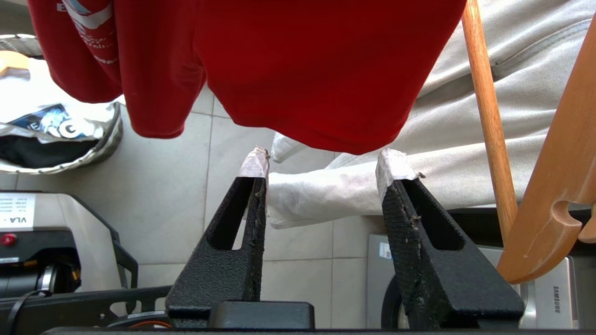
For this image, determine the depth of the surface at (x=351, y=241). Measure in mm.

1303

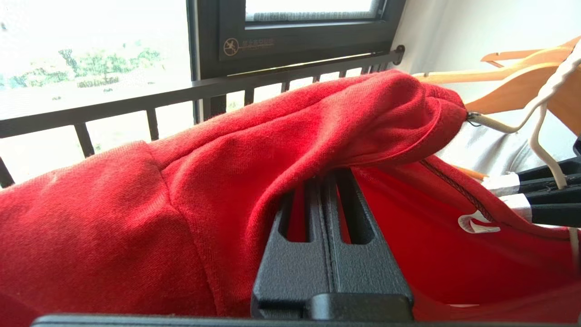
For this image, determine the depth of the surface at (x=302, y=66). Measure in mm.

875

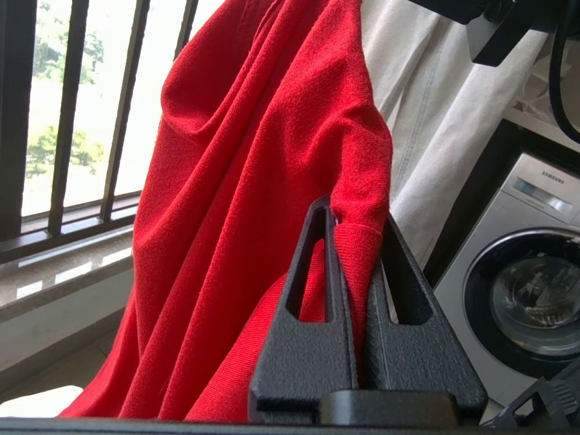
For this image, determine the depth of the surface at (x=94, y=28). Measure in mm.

779

